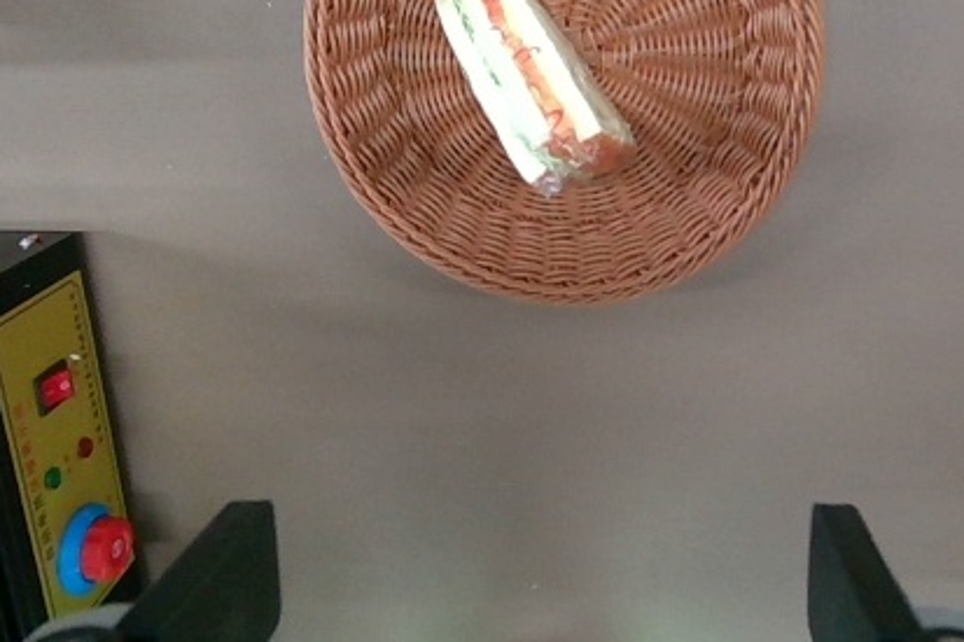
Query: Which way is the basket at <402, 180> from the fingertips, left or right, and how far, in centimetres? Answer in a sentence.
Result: To be in line with the basket at <402, 180>, the fingertips should slide 11.8 cm to the left.
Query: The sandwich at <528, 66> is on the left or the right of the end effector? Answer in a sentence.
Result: The lateral correction needed for the sandwich at <528, 66> is to the left.
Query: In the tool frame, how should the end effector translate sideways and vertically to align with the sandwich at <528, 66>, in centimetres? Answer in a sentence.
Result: Aligning the claw with the sandwich at <528, 66> in the gripper's own frame takes 3.3 cm to the left and 8.3 cm up.
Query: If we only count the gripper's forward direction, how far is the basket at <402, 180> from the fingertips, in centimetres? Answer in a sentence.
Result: The remaining forward travel before the fingers are even with the basket at <402, 180> is 40.3 cm.
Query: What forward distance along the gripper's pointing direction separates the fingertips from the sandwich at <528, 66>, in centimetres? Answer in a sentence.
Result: In the gripper's forward direction, the gap from the tips to the sandwich at <528, 66> measures 32.9 cm.
